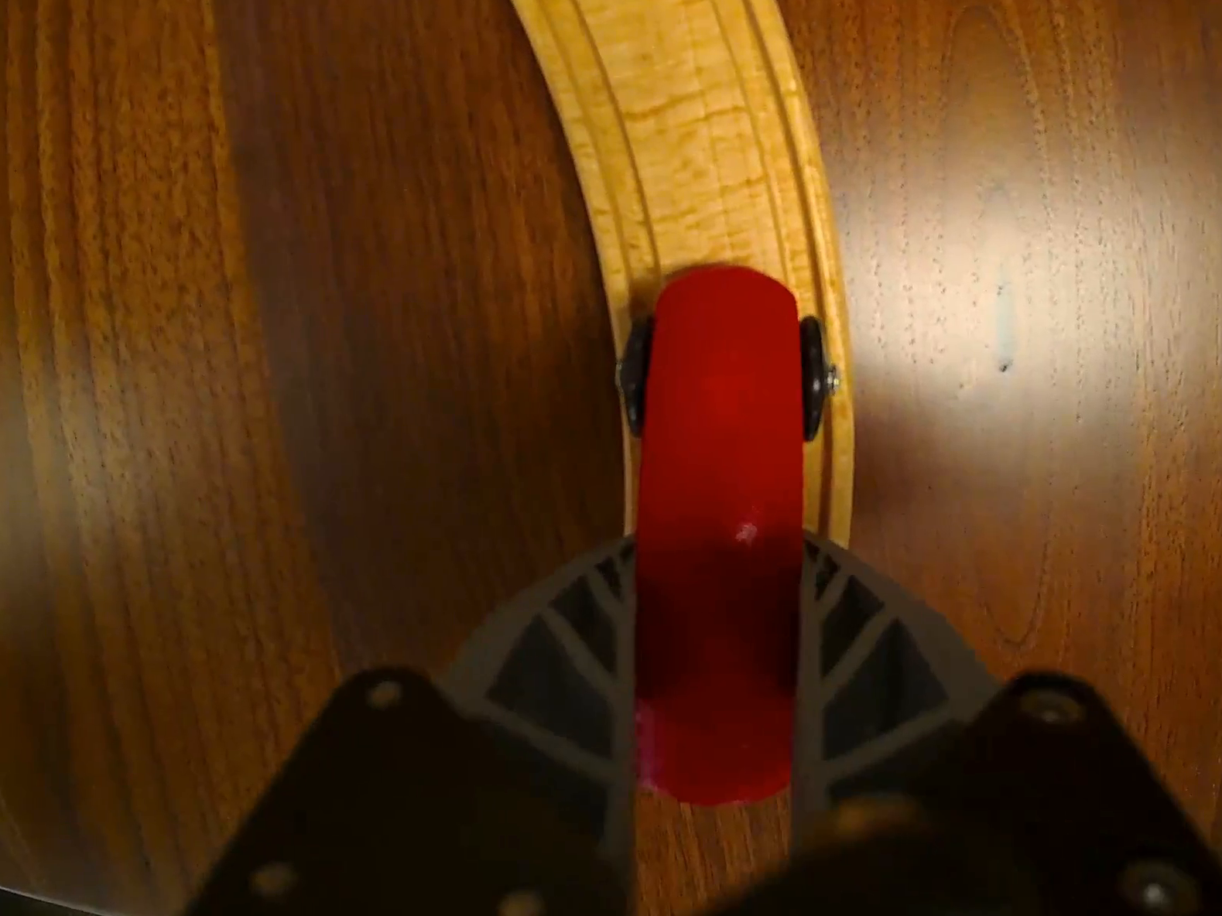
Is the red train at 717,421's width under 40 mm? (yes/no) yes
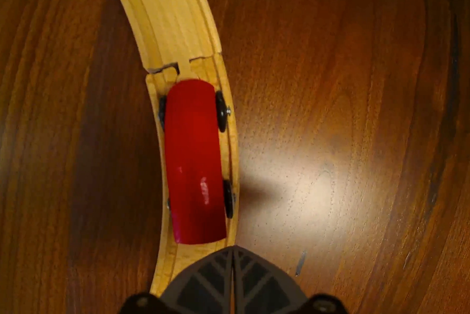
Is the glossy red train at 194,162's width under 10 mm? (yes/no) no
